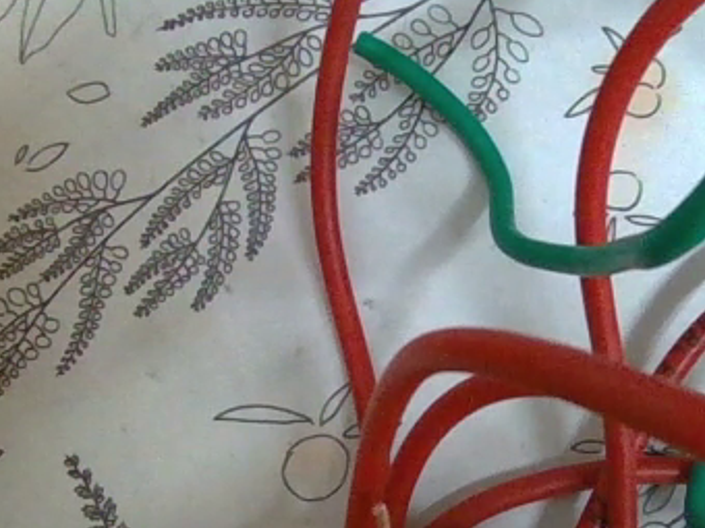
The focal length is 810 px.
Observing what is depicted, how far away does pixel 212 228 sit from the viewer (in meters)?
0.105

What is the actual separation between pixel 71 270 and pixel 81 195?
0.033 ft

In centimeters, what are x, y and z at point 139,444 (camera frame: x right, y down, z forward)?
(-2.6, 2.2, 9.9)

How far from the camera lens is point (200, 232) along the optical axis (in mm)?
105

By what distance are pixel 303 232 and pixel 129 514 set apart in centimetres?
4.1

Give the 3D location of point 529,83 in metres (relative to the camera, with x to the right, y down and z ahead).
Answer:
(0.023, -0.024, 0.108)

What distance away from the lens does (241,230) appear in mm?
105

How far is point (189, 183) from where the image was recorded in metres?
0.106

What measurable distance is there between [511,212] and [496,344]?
0.047 metres

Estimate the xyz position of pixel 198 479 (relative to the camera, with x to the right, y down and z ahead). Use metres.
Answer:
(-0.019, 0.027, 0.098)

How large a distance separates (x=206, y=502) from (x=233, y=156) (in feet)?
0.146

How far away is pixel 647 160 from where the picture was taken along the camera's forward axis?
105mm

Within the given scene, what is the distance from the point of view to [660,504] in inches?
3.75

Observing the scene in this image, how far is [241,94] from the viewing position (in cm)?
10.9

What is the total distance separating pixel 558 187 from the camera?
0.105m

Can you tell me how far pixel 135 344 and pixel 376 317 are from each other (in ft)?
0.100

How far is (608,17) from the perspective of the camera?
0.110 meters

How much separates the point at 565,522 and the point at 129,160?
0.236ft
